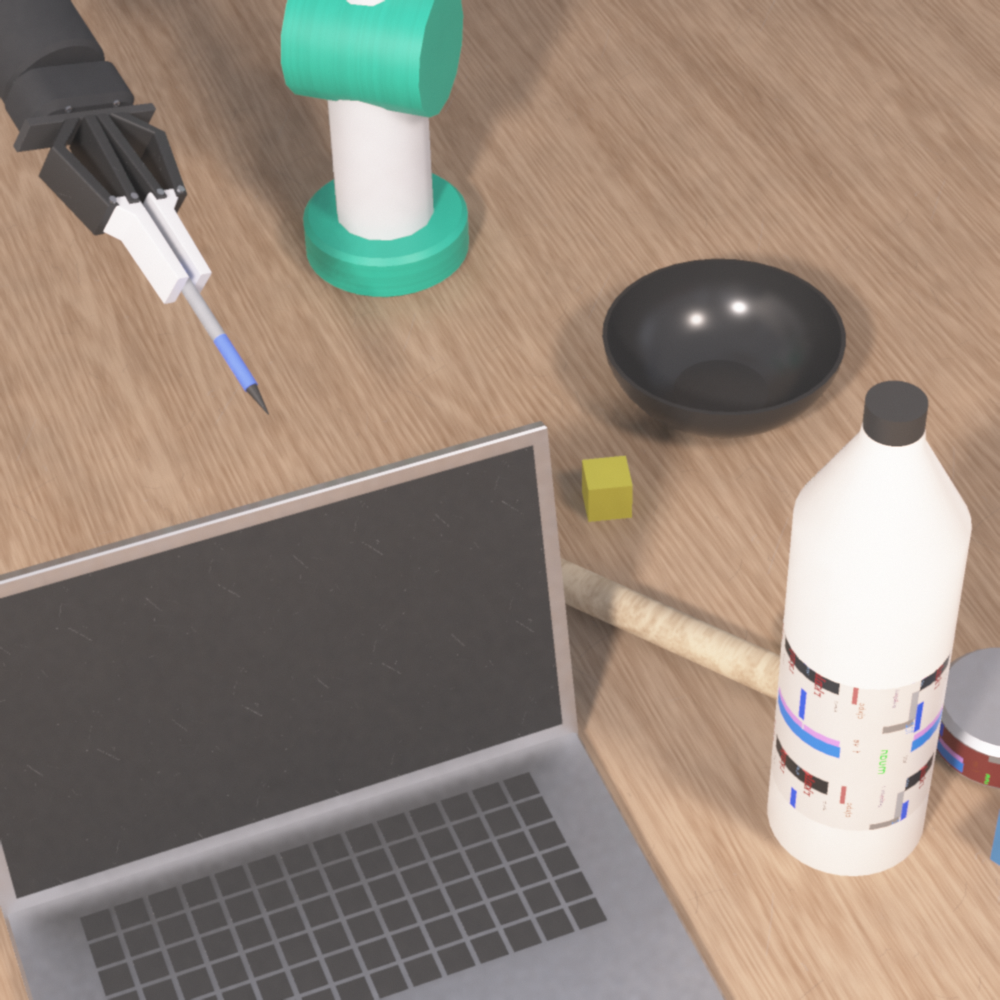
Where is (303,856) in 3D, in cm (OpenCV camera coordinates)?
(-10.9, 19.7, 131.9)

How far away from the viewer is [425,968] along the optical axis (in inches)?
49.76

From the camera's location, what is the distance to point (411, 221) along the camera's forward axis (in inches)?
66.06

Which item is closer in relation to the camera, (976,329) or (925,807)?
(925,807)

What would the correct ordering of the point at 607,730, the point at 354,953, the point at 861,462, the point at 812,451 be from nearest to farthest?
the point at 861,462 → the point at 354,953 → the point at 607,730 → the point at 812,451

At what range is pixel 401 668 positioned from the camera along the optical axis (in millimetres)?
1312

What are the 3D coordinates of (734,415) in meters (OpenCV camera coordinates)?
(0.149, -0.054, 1.513)

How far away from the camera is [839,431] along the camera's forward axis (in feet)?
5.181

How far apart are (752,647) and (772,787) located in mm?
111

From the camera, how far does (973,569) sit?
4.871 feet

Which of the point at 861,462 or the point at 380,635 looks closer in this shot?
the point at 861,462

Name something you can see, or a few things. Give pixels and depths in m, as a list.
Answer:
- pen (222, 342): 1.369 m
- bottle (867, 643): 1.187 m

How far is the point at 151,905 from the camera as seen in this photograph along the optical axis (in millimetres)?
1297

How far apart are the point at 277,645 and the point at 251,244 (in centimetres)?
53.7

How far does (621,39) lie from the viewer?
1921mm

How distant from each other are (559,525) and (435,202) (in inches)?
12.21

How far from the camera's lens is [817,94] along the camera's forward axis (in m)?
1.859

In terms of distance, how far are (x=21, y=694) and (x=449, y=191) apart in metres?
0.623
